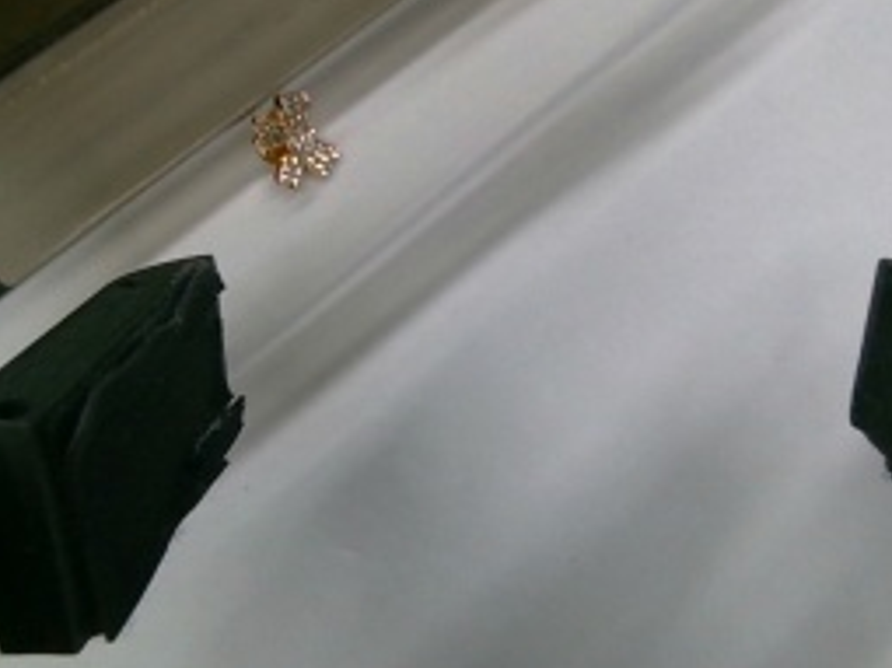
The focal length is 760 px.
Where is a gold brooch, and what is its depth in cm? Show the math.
Pixel: (292, 145)
Endpoints: (263, 156), (315, 127)
Apparent size = √((315 - 263)² + (156 - 127)²) = 60 px
Real size ≈ 1.2 cm
Depth = focal length · real size / apparent size = 760 · 1.2 / 60 = 15.2 cm
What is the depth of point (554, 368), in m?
0.134
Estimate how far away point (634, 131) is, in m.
0.149
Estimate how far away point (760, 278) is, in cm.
13.7
